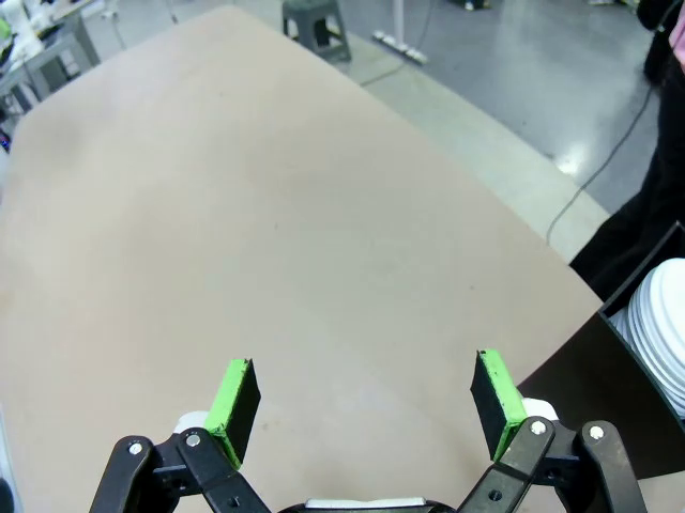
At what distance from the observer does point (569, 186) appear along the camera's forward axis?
1.498 metres

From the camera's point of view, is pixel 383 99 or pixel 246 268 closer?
pixel 246 268

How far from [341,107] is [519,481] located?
0.489 meters

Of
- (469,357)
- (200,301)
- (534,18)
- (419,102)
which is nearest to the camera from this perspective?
(469,357)

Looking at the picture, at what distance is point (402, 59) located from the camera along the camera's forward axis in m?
2.131

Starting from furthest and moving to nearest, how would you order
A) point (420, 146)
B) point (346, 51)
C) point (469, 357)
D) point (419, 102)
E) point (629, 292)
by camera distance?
point (346, 51)
point (419, 102)
point (420, 146)
point (469, 357)
point (629, 292)

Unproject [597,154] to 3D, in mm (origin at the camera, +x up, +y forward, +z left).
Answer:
(547, 1592, -1265)

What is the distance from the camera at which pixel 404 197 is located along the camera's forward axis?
1.287 feet

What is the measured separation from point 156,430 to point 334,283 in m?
0.205

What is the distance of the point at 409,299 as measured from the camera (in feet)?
1.087

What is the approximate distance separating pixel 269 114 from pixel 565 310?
0.426 metres

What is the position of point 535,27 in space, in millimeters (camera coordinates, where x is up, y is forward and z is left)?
(1853, 2377, -1505)

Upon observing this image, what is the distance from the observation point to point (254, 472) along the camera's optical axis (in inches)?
10.43

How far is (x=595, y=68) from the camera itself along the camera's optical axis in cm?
203.3

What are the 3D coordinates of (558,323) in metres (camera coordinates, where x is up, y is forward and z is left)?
(-0.051, 0.304, -0.189)

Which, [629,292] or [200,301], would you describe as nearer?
[629,292]

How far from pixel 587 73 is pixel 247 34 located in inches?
94.25

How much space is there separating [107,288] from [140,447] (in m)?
0.351

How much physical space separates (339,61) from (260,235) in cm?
214.4

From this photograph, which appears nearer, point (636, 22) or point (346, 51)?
point (346, 51)

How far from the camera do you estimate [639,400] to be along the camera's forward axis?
0.151 m

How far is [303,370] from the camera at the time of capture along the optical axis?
0.307 m

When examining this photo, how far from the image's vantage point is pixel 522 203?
146.8 centimetres
